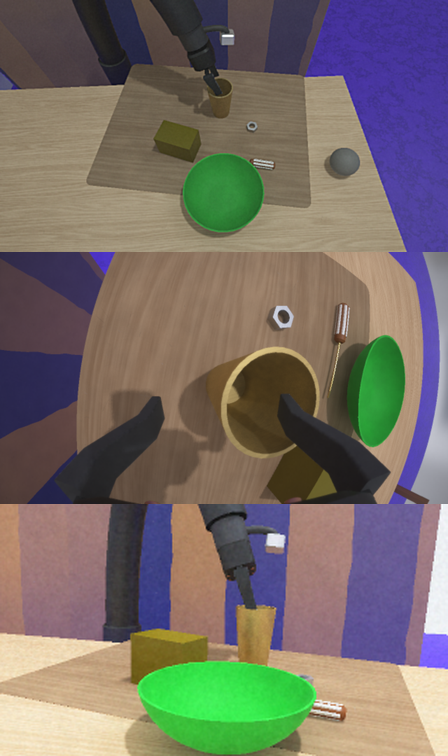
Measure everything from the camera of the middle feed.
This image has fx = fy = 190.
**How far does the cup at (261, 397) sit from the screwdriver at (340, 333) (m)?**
0.162 m

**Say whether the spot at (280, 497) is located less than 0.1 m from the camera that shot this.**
no

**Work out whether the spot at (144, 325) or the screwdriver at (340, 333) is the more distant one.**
the screwdriver at (340, 333)

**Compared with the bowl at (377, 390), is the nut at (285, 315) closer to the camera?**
yes

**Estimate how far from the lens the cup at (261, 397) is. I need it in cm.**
17.2 cm

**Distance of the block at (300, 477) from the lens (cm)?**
18.8 cm

